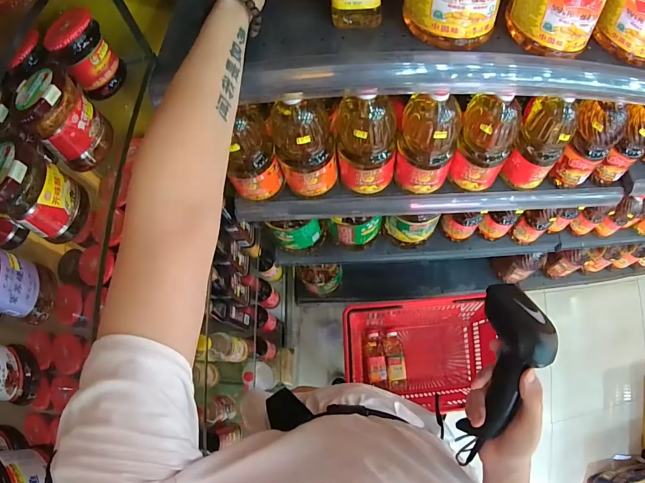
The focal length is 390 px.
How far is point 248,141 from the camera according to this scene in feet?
2.077

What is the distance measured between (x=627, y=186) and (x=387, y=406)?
2.411ft

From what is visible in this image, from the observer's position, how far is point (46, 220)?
30.7cm

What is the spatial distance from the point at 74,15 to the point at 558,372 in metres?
2.007

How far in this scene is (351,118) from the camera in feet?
1.923

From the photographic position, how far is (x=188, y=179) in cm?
29.6

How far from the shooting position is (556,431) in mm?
1452

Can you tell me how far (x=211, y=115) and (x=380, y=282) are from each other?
1456 mm

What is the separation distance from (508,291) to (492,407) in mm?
125

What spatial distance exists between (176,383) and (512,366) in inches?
12.37

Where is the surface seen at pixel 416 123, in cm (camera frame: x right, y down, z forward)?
(14.9, -18.3, 58.4)

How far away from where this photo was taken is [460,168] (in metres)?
0.720

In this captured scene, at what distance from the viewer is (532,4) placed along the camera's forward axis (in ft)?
1.105

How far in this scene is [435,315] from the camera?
134.7 cm

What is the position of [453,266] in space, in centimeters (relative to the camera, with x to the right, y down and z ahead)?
(56.3, 11.2, 162.5)

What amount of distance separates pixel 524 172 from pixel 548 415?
4.511 ft

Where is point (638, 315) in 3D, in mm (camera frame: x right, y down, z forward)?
(1647, 420, 1523)

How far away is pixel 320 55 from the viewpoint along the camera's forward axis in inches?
18.86

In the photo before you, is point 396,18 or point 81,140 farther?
point 396,18
